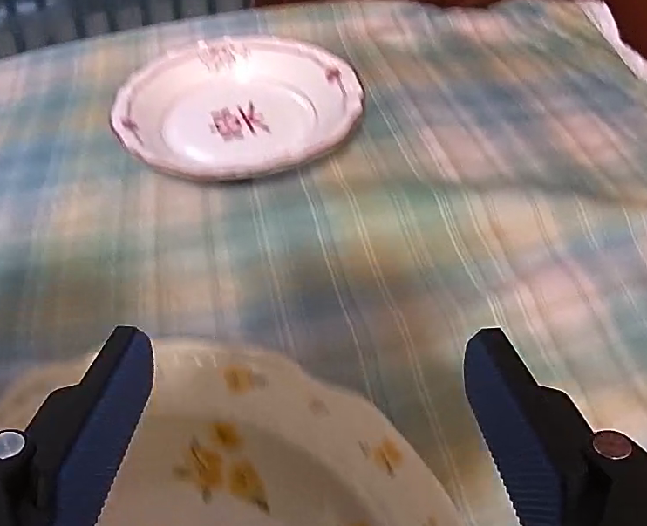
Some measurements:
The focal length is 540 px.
Q1. how far between the spot at (609, 316) and the spot at (462, 503)
Give it in centimeters. Number only.
A1. 13.6

Q2. Range to the spot at (609, 316)? Give it in centimeters. Number only.
A2. 26.8

Q3. please estimate depth for the spot at (425, 359)
Give it in centimeters. Number only.
A3. 25.4

Q4. Estimate the camera's range to the spot at (50, 292). Give it in centimeters. Number only.
A4. 27.5

Q5. Next: the spot at (316, 139) or the spot at (593, 21), which is closer to the camera?
A5. spot at (316, 139)

